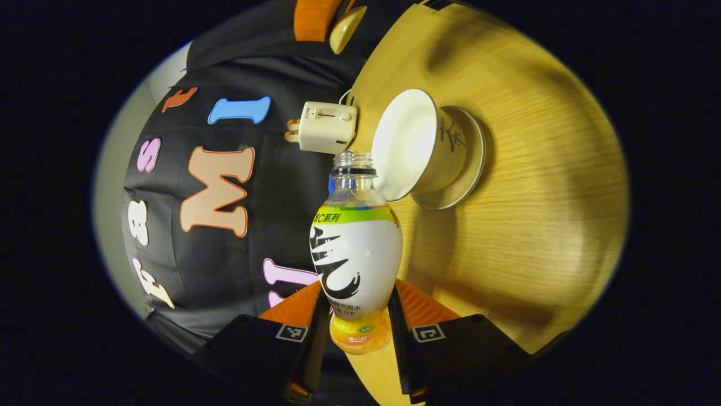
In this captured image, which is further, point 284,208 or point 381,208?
point 284,208

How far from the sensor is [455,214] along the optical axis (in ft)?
0.424

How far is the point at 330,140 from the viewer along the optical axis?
0.452 metres

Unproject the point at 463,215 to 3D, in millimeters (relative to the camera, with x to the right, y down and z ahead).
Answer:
(79, 7, 121)

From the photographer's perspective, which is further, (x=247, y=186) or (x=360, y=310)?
(x=247, y=186)

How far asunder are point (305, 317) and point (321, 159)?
2.126ft

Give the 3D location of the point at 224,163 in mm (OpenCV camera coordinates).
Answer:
(-494, -180, 504)

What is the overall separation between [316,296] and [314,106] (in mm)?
477

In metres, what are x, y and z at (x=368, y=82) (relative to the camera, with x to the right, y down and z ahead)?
(0.027, -0.418, 0.409)

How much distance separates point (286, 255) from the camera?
0.594 metres

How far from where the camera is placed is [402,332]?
0.066 metres

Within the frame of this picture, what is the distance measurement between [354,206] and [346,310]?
0.075 metres

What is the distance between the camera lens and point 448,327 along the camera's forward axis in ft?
0.194

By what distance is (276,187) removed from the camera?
1.923 feet

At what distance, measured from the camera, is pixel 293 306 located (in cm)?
9.0

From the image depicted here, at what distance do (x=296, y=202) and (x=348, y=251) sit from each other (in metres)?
0.572

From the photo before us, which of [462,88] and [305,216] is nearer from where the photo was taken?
[462,88]

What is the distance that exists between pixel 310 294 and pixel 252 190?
0.575 m

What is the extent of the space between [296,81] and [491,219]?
0.851m

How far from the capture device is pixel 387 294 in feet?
0.333

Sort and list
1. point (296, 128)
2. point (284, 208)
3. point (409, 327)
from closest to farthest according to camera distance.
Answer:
point (409, 327) → point (296, 128) → point (284, 208)

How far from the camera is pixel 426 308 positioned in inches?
3.37

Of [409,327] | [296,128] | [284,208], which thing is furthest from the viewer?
[284,208]
